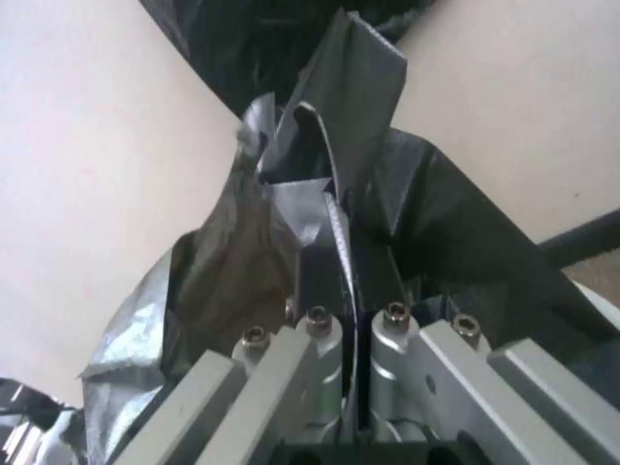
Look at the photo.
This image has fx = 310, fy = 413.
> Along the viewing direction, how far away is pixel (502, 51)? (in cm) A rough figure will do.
36 centimetres
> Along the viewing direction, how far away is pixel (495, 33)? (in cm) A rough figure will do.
35 centimetres
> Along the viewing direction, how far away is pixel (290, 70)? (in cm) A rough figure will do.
35 centimetres
